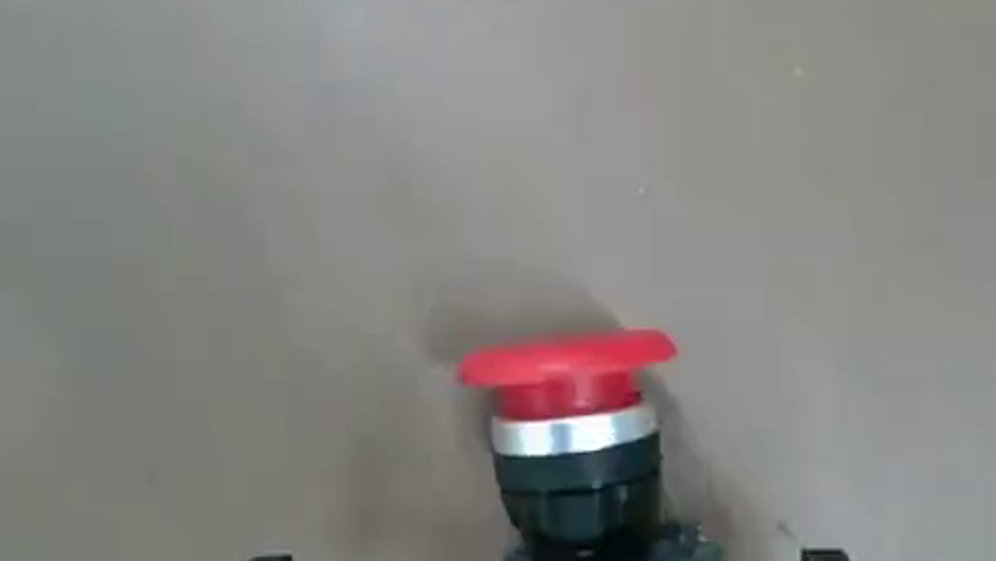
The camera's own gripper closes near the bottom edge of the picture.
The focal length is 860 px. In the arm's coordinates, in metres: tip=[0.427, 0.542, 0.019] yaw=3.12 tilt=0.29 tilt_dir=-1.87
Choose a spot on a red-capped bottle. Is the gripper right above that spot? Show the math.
Red-capped bottle: at (575, 480)
Where the gripper would land: (556, 559)
Offset right in the picture ≈ 0.003 m
Offset up in the picture ≈ 0.016 m
Picture right, in the arm's axes = (cos(yaw), sin(yaw)) = (cos(3.12), sin(3.12)) = (-1.000, 0.022)
Picture up, in the arm's axes = (-sin(yaw), cos(yaw)) = (-0.022, -1.000)
Move = offset right × picture right + offset up × picture up = 0.003 × (-1.000, 0.022) + 0.016 × (-0.022, -1.000) = (-0.003, -0.016) m
Goal = tip + move = (0.427, 0.542) + (-0.003, -0.016) = (0.424, 0.526) m
Distance to move = √((-0.003)² + (-0.016)²) = 0.016 m
Lined up (within 0.02 m)? 0.016 < 0.02, so yes
